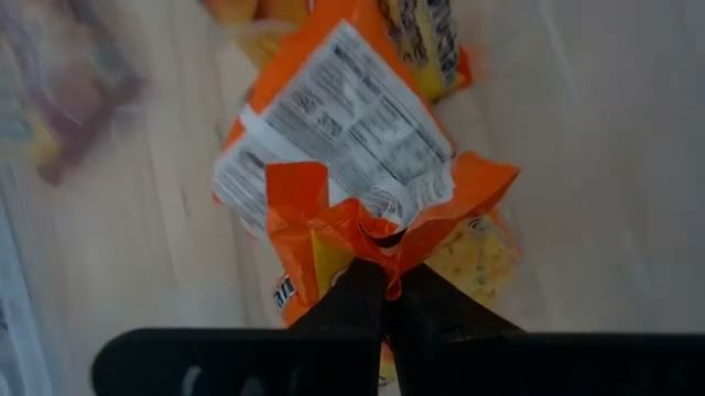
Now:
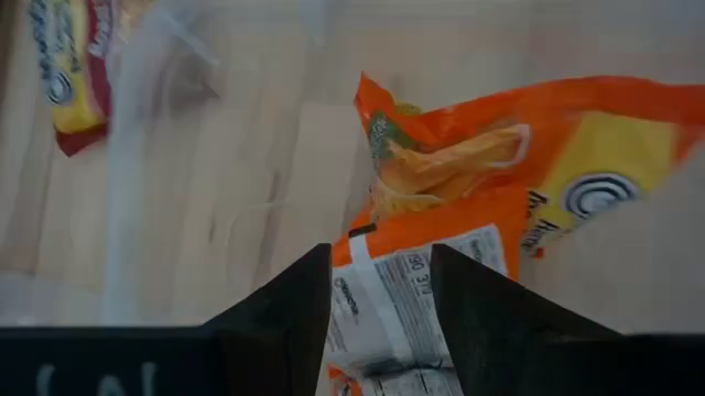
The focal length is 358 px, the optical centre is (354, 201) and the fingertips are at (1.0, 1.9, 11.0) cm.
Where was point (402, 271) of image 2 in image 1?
[297, 118]
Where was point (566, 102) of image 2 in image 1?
out of view
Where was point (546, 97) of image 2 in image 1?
out of view
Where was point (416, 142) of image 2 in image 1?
out of view
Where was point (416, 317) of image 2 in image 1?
[341, 162]
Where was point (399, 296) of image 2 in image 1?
[309, 145]
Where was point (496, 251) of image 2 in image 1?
[363, 48]
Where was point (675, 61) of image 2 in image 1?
out of view
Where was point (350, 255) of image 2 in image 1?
[241, 123]
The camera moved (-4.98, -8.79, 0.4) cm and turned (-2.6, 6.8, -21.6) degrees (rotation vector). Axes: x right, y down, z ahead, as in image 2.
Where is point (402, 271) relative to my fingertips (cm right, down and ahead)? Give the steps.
In image 1: (297, 118)
Lens distortion: small
With the camera's turn undone = (297, 118) rotated by (2.6, -6.8, 21.6) degrees = (292, 75)
Disparity in y = 75 - 271 = -196 px
Pixels from centre = 75 - 201 = -126 px
Depth = (focal length × move down - pixels from centre × move ahead) / disparity = (358 × (-8.79) - (-126) × 0.4) / (-196) = (-3146.82 - (-50.4)) / (-196) = -3096.42 / (-196) = 15.8 cm
Right of the camera = (x - centre x) × depth / focal length = (402 - 354) × 15.8 / 358 = 2.1 cm
Down from the camera = (y - centre y) × depth / focal length = (271 - 201) × 15.8 / 358 = 3.1 cm
From the fingertips = (right, down, depth) - fingertips = (2.1, 3.1, 15.8) - (1.0, 1.9, 11.0) = (1.1, 1.2, 4.8) cm
Between the fingers? no
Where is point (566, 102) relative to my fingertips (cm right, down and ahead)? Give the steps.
In image 1: out of view, so can't triangulate
Depth ≈ 11.6 cm
Right of the camera = (x - centre x) × depth / focal length = (566 - 354) × 11.6 / 358 = 6.9 cm
Down from the camera = (y - centre y) × depth / focal length = (102 - 201) × 11.6 / 358 = -3.2 cm
From the fingertips = (right, down, depth) - fingertips = (6.9, -3.2, 11.6) - (1.0, 1.9, 11.0) = (5.9, -5.1, 0.6) cm
Between the fingers? no
